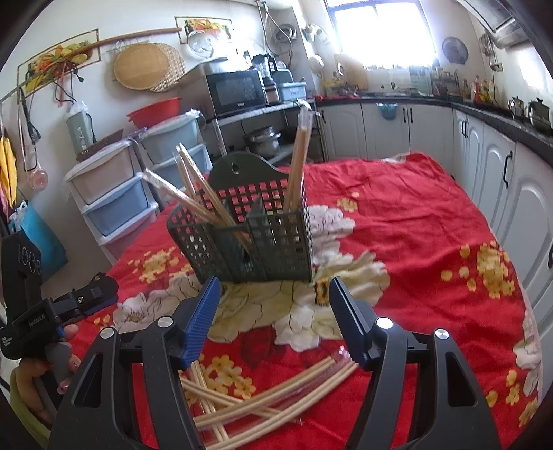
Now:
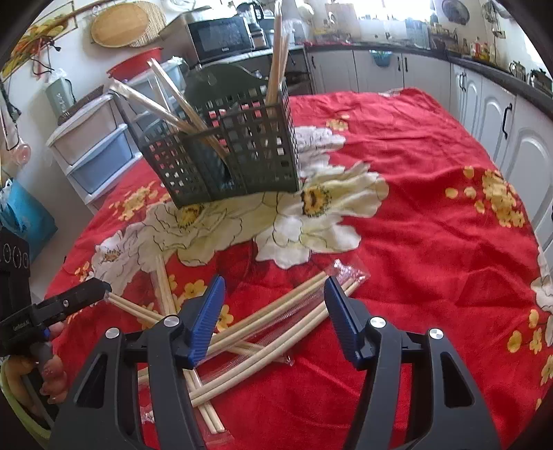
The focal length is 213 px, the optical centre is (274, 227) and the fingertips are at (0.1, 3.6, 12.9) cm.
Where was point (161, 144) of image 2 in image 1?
[188, 229]
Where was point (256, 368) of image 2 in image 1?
[275, 427]
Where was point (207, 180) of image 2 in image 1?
[230, 265]
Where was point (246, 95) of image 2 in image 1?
[267, 185]
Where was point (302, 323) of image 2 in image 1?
[313, 394]
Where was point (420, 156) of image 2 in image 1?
[421, 239]
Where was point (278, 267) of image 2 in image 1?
[293, 350]
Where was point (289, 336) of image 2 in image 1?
[302, 403]
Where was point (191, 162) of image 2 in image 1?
[217, 249]
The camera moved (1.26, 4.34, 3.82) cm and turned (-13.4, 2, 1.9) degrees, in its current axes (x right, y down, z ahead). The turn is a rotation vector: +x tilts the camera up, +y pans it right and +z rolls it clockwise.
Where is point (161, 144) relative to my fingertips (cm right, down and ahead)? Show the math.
In image 1: (188, 229)
Lens distortion: too large to triangulate
Depth by eye: about 20.4 cm
Right of the camera: about -12.9 cm
Down from the camera: about -9.5 cm
From the fingertips = (right, down, depth) - fingertips = (-12.9, -9.5, 20.4) - (0.1, 3.6, 12.9) = (-13.0, -13.1, 7.5) cm
If I closed now, would that point be between the fingertips? no
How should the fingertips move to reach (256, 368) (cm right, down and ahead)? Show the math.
In image 1: (275, 427)
Lens distortion: too large to triangulate
Depth by eye: about 11.7 cm
Right of the camera: about -1.2 cm
Down from the camera: about 9.2 cm
From the fingertips = (right, down, depth) - fingertips = (-1.2, 9.2, 11.7) - (0.1, 3.6, 12.9) = (-1.3, 5.6, -1.2) cm
If I closed now, would that point be between the fingertips? no
